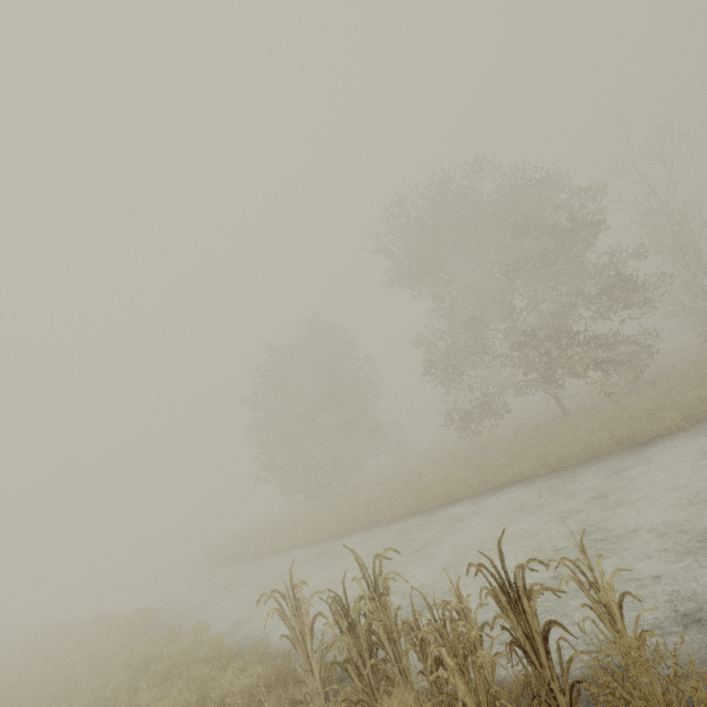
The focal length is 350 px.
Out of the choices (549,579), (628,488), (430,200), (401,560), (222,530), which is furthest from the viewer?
(222,530)

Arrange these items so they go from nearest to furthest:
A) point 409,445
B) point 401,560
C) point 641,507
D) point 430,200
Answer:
1. point 641,507
2. point 401,560
3. point 430,200
4. point 409,445

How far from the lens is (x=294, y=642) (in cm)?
571

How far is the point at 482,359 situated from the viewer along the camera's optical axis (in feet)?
66.5

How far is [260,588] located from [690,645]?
45.8ft

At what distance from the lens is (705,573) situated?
5.01m

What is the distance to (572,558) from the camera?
689 centimetres

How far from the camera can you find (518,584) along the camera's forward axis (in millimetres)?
3635

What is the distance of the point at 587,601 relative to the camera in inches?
215

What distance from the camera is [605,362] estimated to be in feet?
56.5

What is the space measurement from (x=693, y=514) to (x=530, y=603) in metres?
5.58

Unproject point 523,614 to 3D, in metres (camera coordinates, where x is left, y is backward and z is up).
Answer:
(-1.73, -3.61, -2.66)

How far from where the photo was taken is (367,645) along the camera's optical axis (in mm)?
4434

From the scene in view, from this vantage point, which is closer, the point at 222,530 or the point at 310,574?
the point at 310,574

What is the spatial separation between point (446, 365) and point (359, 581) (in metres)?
17.8

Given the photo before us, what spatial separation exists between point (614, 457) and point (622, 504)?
12.6 ft

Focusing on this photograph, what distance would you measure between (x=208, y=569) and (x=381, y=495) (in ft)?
45.0

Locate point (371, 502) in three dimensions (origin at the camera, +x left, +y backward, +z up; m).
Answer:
(-1.02, -19.73, -8.29)

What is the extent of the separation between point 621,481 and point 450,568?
5230mm

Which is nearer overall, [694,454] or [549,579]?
[549,579]

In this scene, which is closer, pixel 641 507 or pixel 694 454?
pixel 641 507

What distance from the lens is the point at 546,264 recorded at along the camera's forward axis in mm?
17750
